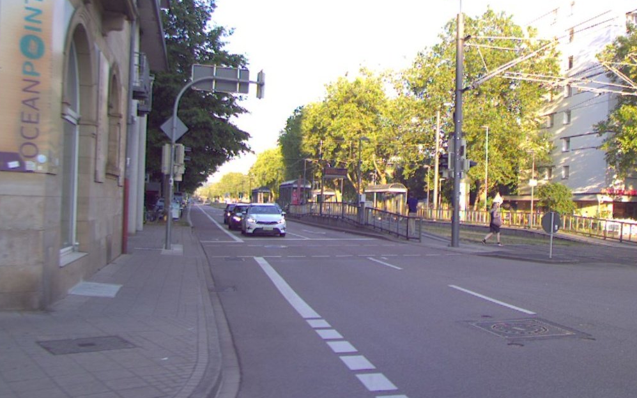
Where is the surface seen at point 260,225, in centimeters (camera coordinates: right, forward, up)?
(-242, 2751, -112)

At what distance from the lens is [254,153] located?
132 feet

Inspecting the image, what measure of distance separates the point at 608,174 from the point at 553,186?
6416 mm

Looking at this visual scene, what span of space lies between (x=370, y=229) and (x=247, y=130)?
13.0m

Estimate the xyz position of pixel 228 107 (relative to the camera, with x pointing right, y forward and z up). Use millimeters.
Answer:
(-5198, 37716, 5189)

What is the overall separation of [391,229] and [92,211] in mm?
18153

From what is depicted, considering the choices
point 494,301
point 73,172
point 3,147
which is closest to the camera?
point 3,147

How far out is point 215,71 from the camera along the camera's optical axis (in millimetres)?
19946

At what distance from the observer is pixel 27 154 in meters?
7.53

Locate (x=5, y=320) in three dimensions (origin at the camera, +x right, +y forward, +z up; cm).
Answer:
(-324, 683, -122)

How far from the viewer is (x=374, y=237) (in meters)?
26.0

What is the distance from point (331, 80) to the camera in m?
78.1

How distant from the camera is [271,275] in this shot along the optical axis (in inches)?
522

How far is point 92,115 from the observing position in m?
10.8

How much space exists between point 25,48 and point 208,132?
29530 millimetres

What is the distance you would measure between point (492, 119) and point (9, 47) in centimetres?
5853

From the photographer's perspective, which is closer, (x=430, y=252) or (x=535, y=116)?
(x=430, y=252)

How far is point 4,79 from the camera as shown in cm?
737

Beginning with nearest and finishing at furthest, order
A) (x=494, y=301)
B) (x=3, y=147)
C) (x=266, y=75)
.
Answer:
(x=3, y=147)
(x=494, y=301)
(x=266, y=75)

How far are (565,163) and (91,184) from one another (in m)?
61.5

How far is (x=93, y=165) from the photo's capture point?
1116 cm
